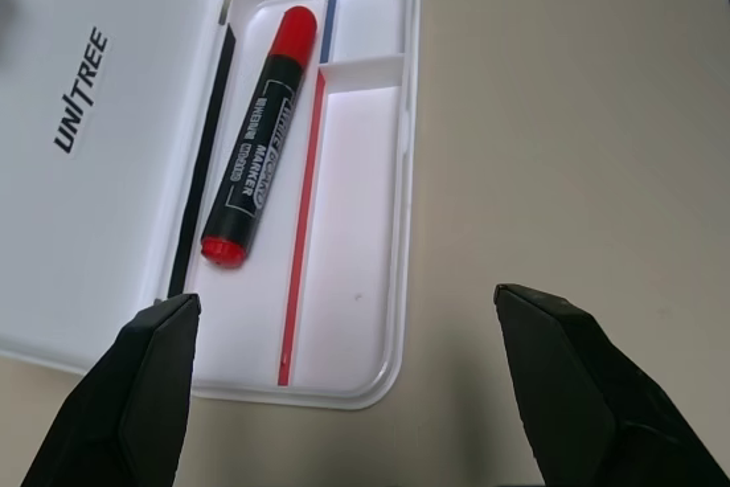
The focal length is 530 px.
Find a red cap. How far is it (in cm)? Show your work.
Location: (296, 32)
Opposite edges: (280, 28), (314, 41)
Size in pixels = √((314 − 280)² + (41 − 28)²) = 36 px
Physical size ≈ 1.6 cm
Distance from the camera = focal length × physical size ÷ size in pixels = 530 × 1.6 ÷ 36 = 23.6 cm
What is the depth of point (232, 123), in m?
0.227
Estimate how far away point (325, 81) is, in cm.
22.1
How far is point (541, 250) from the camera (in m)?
0.180
